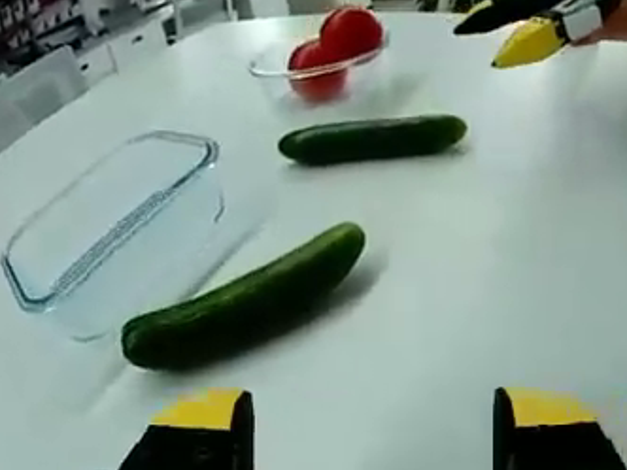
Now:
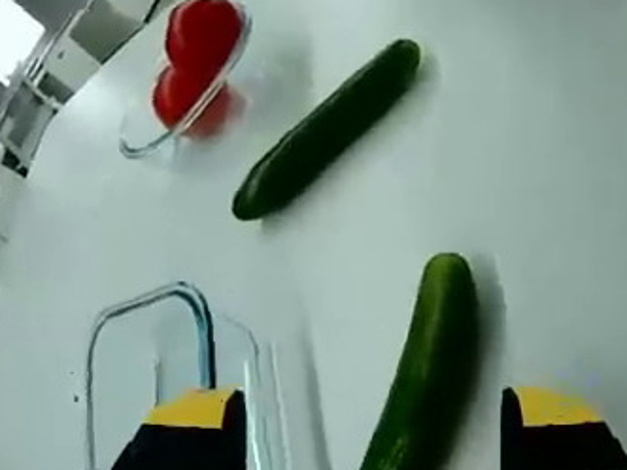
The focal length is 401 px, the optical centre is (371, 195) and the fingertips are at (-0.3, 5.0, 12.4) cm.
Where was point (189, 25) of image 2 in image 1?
[346, 21]
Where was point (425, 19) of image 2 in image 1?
[498, 121]
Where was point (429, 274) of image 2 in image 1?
[337, 228]
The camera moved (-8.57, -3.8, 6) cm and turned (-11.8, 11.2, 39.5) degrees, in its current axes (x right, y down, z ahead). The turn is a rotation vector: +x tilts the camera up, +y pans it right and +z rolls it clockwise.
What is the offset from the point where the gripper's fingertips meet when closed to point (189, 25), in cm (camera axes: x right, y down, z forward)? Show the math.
Match in image 1: (346, 21)
Lens distortion: too large to triangulate
Estimated depth ≈ 26.5 cm
Right of the camera ≈ -13.9 cm
Down from the camera ≈ -13.1 cm
Offset = (right, down, depth) - fingertips = (-13.9, -13.1, 26.5) - (-0.3, 5.0, 12.4) = (-13.6, -18.1, 14.1) cm
Would closing now pinch that exact spot? no
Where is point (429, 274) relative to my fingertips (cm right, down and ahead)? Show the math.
Match in image 1: (337, 228)
Lens distortion: small
Without the rotation = (337, 228) rotated by (11.8, -11.2, -39.5) degrees = (264, 192)
Shift in x = 264 - 429 = -165 px
Pixels from centre = 264 - 371 = -107 px
Depth = (focal length × move right - pixels from centre × move ahead) / shift = (401 × (-8.57) - (-107) × 6) / (-165) = (-3436.57 - (-642)) / (-165) = -2794.57 / (-165) = 16.9 cm
Right of the camera = (x - centre x) × depth / focal length = (429 - 371) × 16.9 / 401 = 2.4 cm
Down from the camera = (y - centre y) × depth / focal length = (274 - 195) × 16.9 / 401 = 3.3 cm
Offset = (right, down, depth) - fingertips = (2.4, 3.3, 16.9) - (-0.3, 5.0, 12.4) = (2.7, -1.7, 4.5) cm
Would closing now pinch that exact spot? no
